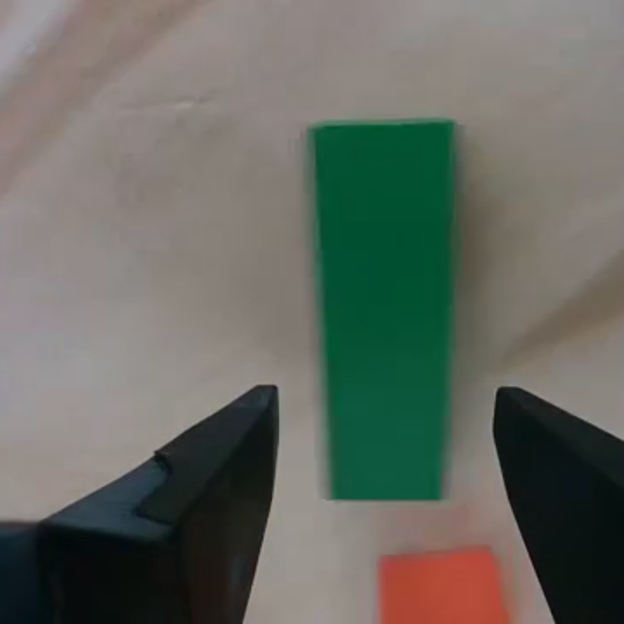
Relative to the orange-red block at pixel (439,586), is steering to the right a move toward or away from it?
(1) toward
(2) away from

1

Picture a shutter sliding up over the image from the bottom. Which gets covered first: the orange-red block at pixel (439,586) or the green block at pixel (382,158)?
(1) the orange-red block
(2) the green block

1

